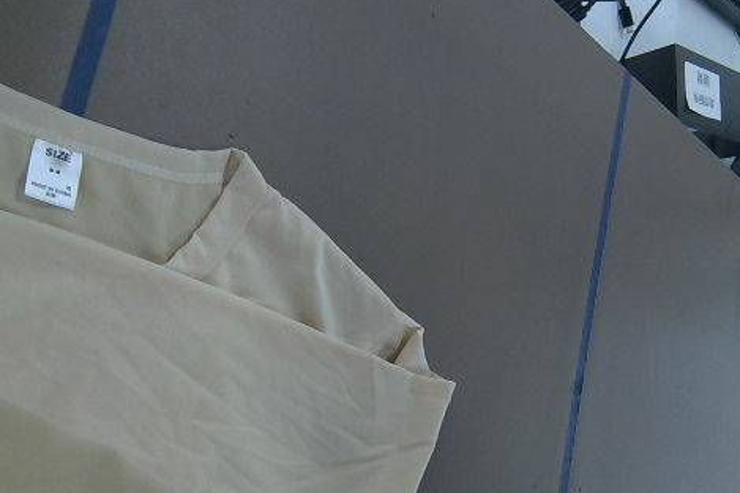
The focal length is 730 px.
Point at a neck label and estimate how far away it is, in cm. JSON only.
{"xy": [56, 173], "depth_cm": 30.7}
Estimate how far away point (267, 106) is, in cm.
38.0
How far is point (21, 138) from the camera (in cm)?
30.0
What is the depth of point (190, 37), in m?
0.351
